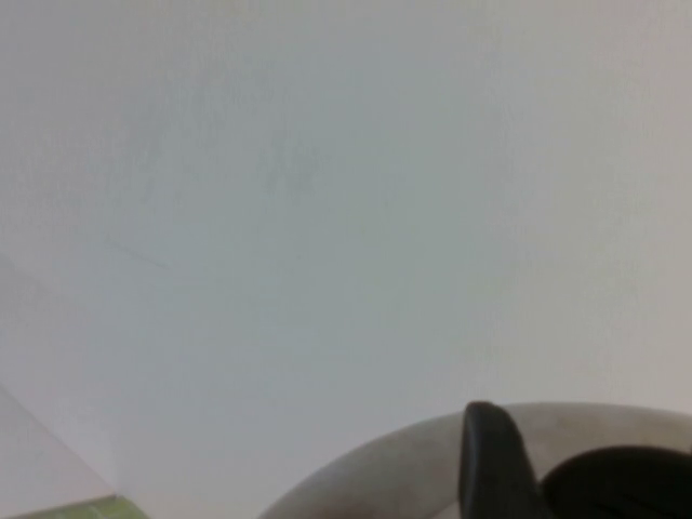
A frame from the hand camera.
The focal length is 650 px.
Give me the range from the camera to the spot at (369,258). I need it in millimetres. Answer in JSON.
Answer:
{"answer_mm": 525}
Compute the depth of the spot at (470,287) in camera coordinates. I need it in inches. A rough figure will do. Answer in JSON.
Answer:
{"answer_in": 19}
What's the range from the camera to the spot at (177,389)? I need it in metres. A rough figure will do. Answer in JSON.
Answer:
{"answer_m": 0.67}
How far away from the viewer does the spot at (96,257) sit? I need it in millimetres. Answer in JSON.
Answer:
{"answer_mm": 729}
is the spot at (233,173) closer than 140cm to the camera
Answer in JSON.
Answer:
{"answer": true}
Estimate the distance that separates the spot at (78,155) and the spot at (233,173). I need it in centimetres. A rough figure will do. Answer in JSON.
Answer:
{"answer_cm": 24}
